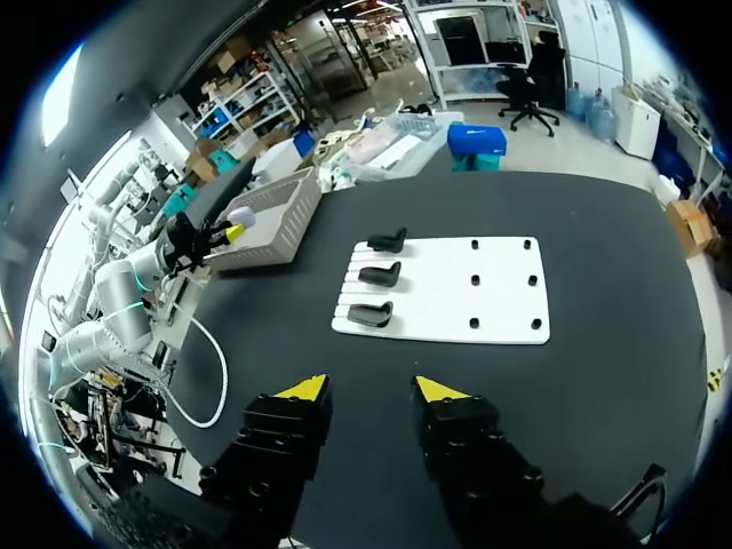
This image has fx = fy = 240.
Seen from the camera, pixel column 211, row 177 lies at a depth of 254.3cm.
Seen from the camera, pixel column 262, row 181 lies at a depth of 153.0cm.
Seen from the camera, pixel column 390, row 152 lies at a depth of 76.2cm.
